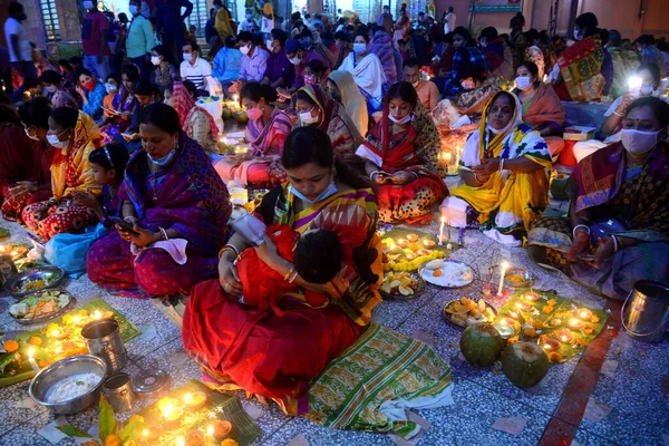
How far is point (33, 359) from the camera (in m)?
2.813
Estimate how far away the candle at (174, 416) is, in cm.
250.3
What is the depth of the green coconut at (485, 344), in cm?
283.4
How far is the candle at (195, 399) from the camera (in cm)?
259.0
